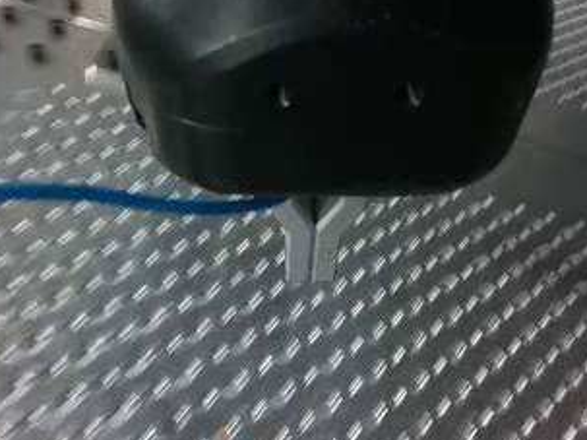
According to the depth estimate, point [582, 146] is 42.8 centimetres from the camera.
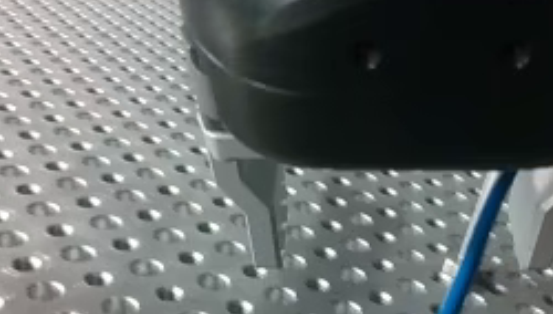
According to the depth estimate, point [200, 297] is 19.2 centimetres from the camera.
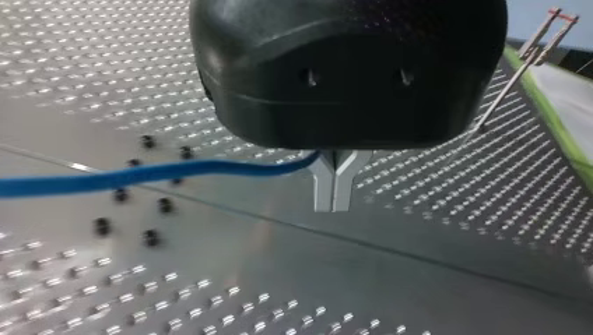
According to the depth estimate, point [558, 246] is 43.8 centimetres from the camera.
